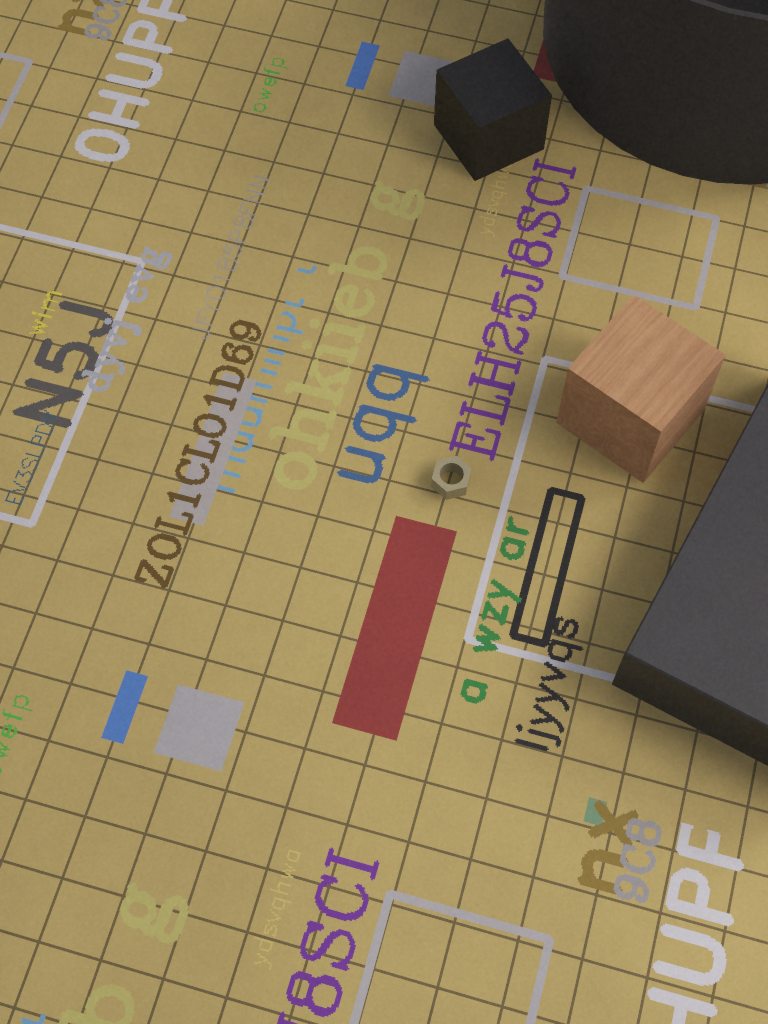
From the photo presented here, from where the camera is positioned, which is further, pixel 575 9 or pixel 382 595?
pixel 575 9

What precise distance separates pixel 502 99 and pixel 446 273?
0.09 meters

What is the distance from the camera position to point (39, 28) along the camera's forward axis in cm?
80.5

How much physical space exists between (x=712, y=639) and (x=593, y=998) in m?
0.15

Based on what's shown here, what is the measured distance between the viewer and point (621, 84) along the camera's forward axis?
2.411ft

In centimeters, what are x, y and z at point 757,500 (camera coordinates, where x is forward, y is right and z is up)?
(64.5, 15.6, 0.5)

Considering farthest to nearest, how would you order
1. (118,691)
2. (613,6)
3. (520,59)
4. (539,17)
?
(539,17) > (520,59) > (613,6) > (118,691)

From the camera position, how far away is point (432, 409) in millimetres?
708

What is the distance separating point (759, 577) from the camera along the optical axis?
63.0 centimetres

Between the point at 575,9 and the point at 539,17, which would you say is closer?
the point at 575,9

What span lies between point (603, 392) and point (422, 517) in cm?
9.7

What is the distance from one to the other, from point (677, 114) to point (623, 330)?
0.422 ft

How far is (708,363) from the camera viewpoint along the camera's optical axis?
66.3 centimetres

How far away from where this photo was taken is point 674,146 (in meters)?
0.75

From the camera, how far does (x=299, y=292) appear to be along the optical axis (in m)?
0.73

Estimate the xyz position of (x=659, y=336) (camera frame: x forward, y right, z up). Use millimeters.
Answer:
(668, 119, 76)

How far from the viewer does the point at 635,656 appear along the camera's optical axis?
61.5 cm
